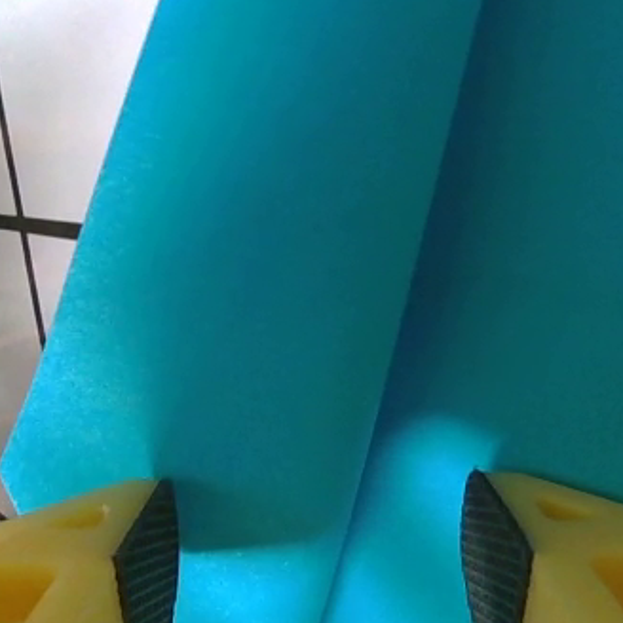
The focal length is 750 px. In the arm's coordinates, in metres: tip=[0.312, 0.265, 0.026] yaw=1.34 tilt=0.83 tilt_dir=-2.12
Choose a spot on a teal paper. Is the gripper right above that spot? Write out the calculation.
Teal paper: at (219, 352)
Going straight down, the gripper lands at: (339, 504)
Gap right in the image ≈ -0.012 m
Gap up in the image ≈ 0.020 m
Image right, in the arm's axes = (cos(yaw), sin(yaw)) = (cos(1.34), sin(1.34)) = (0.229, 0.973)
Image up, in the arm's axes = (-sin(yaw), cos(yaw)) = (-0.973, 0.229)
Move = gap right * image right + gap up * image up = -0.012 * (0.229, 0.973) + 0.020 * (-0.973, 0.229) = (-0.022, -0.007) m
Goal = tip + move = (0.312, 0.265) + (-0.022, -0.007) = (0.290, 0.258) m
Length of the move = sqrt((-0.022)^2 + (-0.007)^2) = 0.023 m
Lined up (within 0.02 m)? 0.023 >= 0.02, so no
